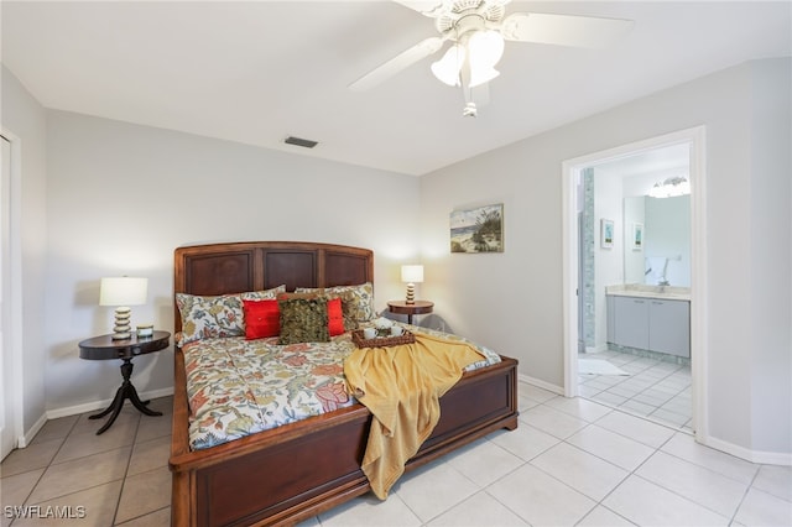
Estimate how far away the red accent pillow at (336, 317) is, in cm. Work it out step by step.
Edge pixels: (333, 298), (337, 335)
Actual size ≈ 35.0 cm
Size in pixels = √((337 - 333)² + (335 - 298)²) = 37 px
Focal length ≈ 330 px
Depth = focal length × actual size / size in pixels = 330 × 35.0 / 37 = 312.2 cm
